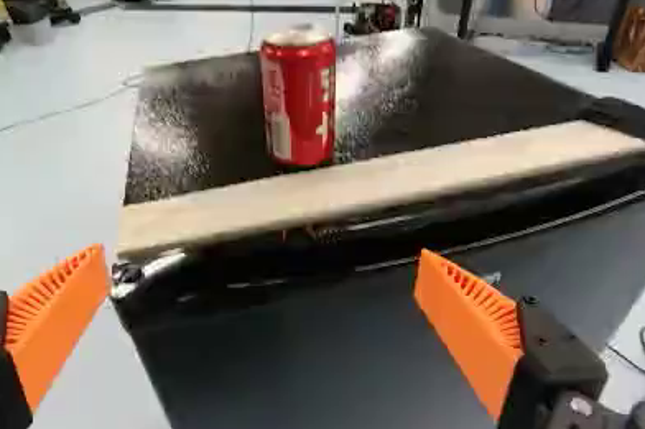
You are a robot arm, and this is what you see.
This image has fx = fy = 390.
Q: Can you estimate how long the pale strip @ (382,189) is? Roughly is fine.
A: 429 mm.
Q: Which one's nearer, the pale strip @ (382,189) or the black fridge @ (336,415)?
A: The pale strip.
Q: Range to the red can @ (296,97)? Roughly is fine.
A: 310 mm.
